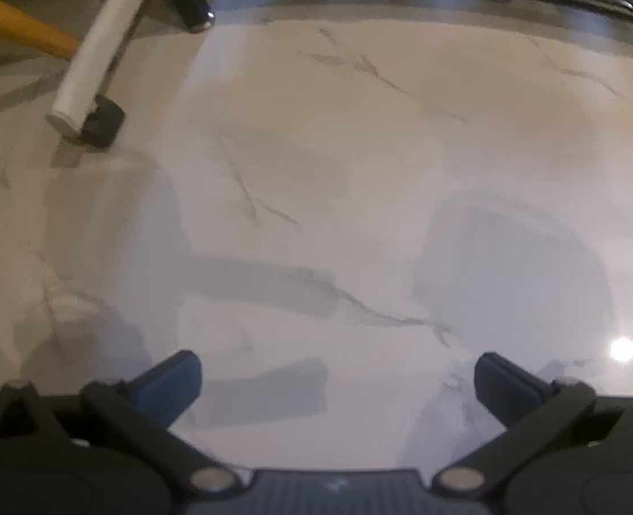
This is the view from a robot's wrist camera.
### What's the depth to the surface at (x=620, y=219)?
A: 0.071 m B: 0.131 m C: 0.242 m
C

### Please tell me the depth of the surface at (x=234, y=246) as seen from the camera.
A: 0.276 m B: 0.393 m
A

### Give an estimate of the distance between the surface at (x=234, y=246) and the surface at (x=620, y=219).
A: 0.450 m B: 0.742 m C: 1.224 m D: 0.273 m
D

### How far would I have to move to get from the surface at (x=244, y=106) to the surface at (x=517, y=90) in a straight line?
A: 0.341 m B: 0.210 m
B

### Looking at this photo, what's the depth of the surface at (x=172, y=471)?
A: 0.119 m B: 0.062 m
B

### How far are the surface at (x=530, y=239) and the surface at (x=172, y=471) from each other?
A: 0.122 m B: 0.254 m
B

